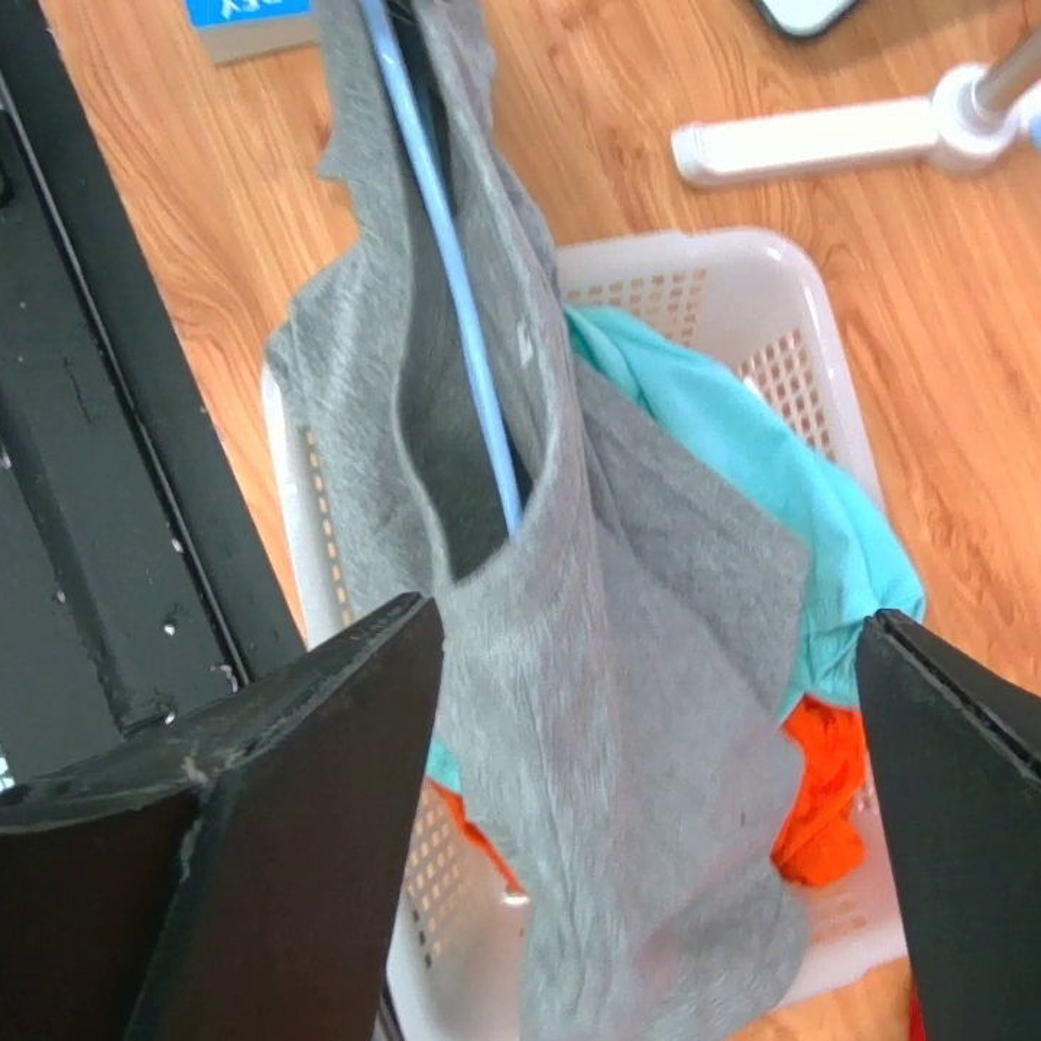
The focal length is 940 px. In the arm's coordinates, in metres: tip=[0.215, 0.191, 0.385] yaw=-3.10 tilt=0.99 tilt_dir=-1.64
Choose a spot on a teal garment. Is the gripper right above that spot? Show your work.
Teal garment: at (761, 456)
Where the gripper would land: (543, 616)
Offset right in the picture ≈ 0.096 m
Offset up in the picture ≈ 0.075 m
Picture right, in the arm's axes = (cos(yaw), sin(yaw)) = (cos(-3.10), sin(-3.10)) = (-0.999, -0.042)
Picture up, in the arm's axes = (-sin(yaw), cos(yaw)) = (0.042, -0.999)
Move = offset right × picture right + offset up × picture up = 0.096 × (-0.999, -0.042) + 0.075 × (0.042, -0.999) = (-0.093, -0.079) m
New position = tip + move = (0.215, 0.191) + (-0.093, -0.079) = (0.122, 0.112) m
Distance to move = √((-0.093)² + (-0.079)²) = 0.122 m
Lined up (within 0.02 m)? 0.122 ≥ 0.02, so no
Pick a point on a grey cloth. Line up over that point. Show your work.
Grey cloth: at (652, 651)
Where the gripper would land: (543, 616)
Offset right in the picture ≈ 0.037 m
Offset up in the picture ≈ -0.014 m
Picture right, in the arm's axes = (cos(yaw), sin(yaw)) = (cos(-3.10), sin(-3.10)) = (-0.999, -0.042)
Picture up, in the arm's axes = (-sin(yaw), cos(yaw)) = (0.042, -0.999)
Move = offset right × picture right + offset up × picture up = 0.037 × (-0.999, -0.042) + (-0.014) × (0.042, -0.999) = (-0.038, 0.012) m
New position = tip + move = (0.215, 0.191) + (-0.038, 0.012) = (0.177, 0.203) m
Distance to move = √((-0.038)² + 0.012²) = 0.040 m
Lined up already (within 0.02 m)? 0.040 ≥ 0.02, so no
